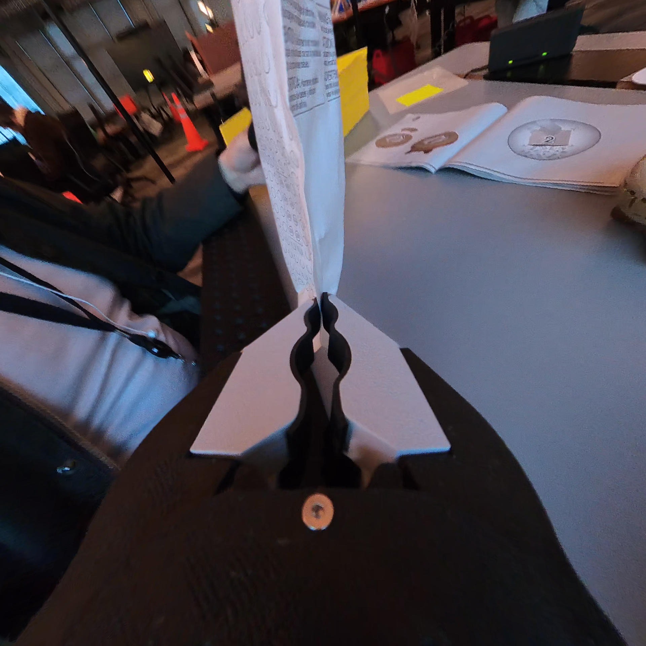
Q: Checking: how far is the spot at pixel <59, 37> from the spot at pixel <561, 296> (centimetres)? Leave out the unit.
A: 766.4
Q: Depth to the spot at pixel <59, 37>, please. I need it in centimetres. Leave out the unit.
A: 439.6
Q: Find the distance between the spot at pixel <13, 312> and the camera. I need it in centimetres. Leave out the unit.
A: 24.4
